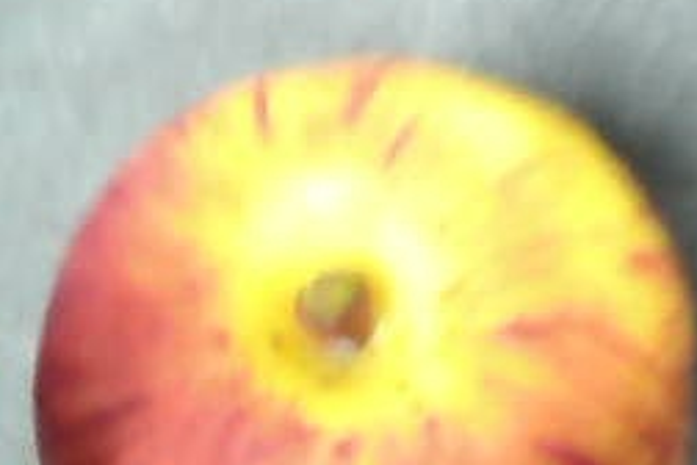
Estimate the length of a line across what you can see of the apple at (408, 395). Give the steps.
True size ≈ 6.5 cm
Edge pixels: (34, 395), (692, 395)
Size in pixels = 692 - 34 = 658 px
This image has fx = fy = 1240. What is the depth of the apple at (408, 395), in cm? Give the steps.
Depth = focal length · true size / size in pixels = 1240 · 6.5 / 658 = 12.2 cm
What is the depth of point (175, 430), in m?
0.116
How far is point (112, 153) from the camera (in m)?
0.198
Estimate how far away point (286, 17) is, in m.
0.205
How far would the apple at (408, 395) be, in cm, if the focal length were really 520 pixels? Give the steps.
Depth = focal length · true size / size in pixels = 520 · 6.5 / 658 = 5.1 cm
